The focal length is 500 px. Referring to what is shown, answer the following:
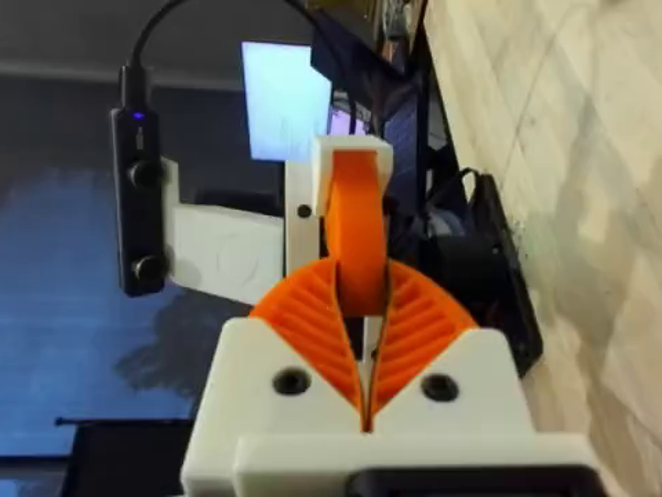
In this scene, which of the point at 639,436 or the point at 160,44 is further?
the point at 160,44

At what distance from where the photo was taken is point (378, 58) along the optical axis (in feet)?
2.82

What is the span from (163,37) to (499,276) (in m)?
2.71

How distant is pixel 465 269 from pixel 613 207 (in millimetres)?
139

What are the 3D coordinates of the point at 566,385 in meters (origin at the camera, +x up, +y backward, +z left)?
(-0.095, -0.343, -0.163)

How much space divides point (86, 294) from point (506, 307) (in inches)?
83.64

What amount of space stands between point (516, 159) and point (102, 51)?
275.7cm

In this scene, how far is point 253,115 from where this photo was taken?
6.153 ft

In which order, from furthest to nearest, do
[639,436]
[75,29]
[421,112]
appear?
[75,29], [421,112], [639,436]

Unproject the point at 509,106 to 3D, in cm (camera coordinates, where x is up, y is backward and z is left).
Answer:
(13.0, -45.5, -16.5)

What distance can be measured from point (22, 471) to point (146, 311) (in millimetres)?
694

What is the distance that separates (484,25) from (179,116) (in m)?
2.41

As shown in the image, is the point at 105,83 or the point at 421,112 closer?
the point at 421,112

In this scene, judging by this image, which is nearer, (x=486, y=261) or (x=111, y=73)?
(x=486, y=261)

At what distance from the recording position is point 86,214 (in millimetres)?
2349

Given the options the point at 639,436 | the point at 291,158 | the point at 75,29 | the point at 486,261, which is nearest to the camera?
the point at 639,436

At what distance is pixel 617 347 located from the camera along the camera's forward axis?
29.0 centimetres

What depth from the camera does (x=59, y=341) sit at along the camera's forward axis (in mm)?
2082

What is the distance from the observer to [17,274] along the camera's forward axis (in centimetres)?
219.2

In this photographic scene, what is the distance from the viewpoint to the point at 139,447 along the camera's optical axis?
156.7cm

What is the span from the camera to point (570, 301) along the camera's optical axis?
1.124 feet

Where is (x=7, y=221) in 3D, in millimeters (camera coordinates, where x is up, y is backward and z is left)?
(120, -2301, 1430)

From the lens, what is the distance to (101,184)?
243.1cm
